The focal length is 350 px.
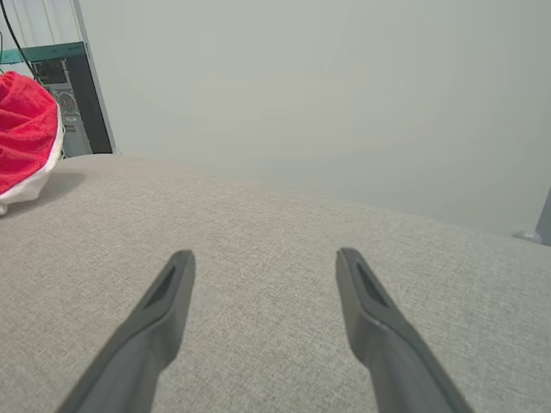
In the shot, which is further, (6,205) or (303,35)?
(303,35)

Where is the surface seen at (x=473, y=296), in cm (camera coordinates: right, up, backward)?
(10.8, -5.0, -19.2)

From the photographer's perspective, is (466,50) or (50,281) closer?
(50,281)

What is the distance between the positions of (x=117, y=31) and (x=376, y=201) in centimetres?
67.2

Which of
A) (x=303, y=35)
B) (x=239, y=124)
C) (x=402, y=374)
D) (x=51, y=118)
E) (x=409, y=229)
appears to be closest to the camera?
(x=402, y=374)

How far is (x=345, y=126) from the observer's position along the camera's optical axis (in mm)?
593

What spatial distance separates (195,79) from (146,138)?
246mm

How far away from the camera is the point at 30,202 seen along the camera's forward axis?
0.33 metres

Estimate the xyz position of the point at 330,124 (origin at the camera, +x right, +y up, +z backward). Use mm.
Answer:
(91, 138, -605)

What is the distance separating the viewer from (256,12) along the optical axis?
60.0cm

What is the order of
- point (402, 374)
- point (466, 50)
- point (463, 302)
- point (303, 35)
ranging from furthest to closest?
1. point (303, 35)
2. point (466, 50)
3. point (463, 302)
4. point (402, 374)

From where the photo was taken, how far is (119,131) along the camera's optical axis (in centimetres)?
93.0

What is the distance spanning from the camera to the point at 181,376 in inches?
5.72

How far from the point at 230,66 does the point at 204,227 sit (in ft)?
1.59

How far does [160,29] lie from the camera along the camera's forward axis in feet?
2.37

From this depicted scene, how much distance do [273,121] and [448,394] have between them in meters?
0.63

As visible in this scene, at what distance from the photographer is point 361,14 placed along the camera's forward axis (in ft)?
1.70

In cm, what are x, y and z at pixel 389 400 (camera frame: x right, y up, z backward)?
(2.2, -3.8, -6.7)

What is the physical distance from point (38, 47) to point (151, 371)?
1.44 m

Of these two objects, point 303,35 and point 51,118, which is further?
point 303,35

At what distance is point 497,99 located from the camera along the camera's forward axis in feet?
1.54

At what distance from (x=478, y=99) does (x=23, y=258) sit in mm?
539

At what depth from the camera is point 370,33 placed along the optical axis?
1.711 ft
